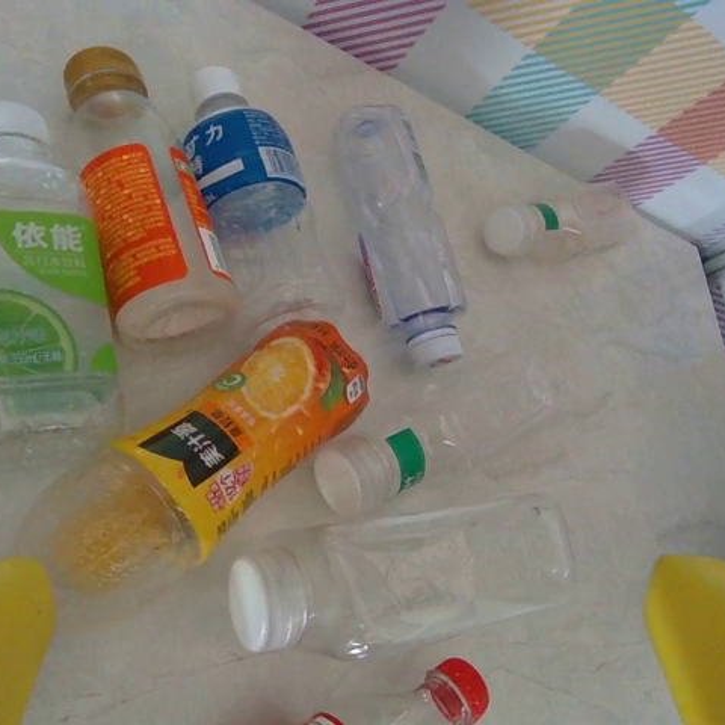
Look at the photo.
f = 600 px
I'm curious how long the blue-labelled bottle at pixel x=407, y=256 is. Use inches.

7.2 inches.

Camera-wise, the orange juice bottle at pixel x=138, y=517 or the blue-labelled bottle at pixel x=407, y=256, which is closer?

The orange juice bottle.

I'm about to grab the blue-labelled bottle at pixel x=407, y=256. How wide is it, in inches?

2.1 inches.

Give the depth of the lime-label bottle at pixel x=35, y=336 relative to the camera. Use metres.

0.225 metres.

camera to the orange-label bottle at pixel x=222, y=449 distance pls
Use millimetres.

247 millimetres.

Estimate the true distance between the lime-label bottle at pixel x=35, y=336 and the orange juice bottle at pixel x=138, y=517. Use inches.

3.1 inches.

